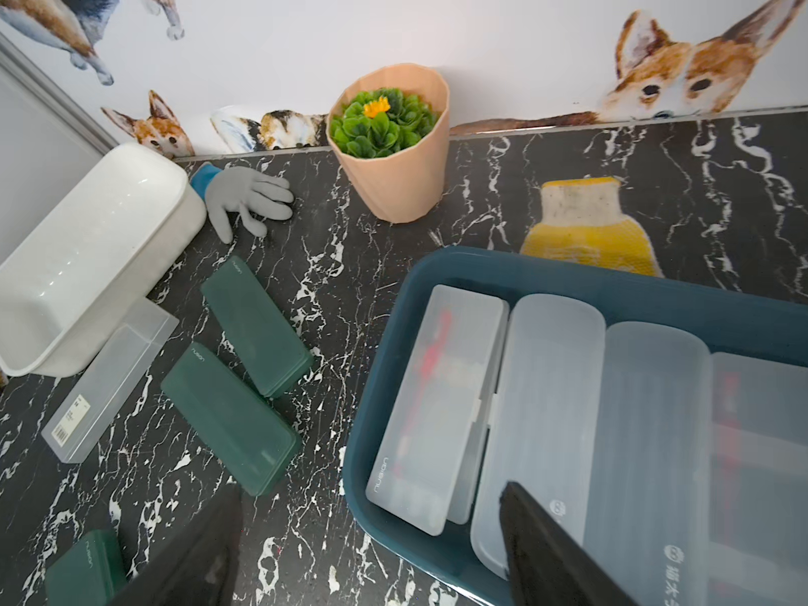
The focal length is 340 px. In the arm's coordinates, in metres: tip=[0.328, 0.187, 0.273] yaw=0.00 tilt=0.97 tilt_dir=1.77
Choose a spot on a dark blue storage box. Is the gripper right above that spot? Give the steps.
Dark blue storage box: pixel (426, 294)
Where the gripper would land: (445, 496)
Offset right in the picture ≈ -0.003 m
Offset up in the picture ≈ 0.168 m
Picture right, in the arm's axes = (cos(yaw), sin(yaw)) = (cos(0.00), sin(0.00)) = (1.000, 0.000)
Picture up, in the arm's axes = (-sin(yaw), cos(yaw)) = (0.000, 1.000)
Move = offset right × picture right + offset up × picture up = -0.003 × (1.000, 0.000) + 0.168 × (0.000, 1.000) = (-0.003, 0.168) m
Goal = tip + move = (0.328, 0.187) + (-0.003, 0.168) = (0.325, 0.355) m
Length of the move = √((-0.003)² + 0.168²) = 0.168 m
Lined up (within 0.02 m)? 0.168 ≥ 0.02, so no
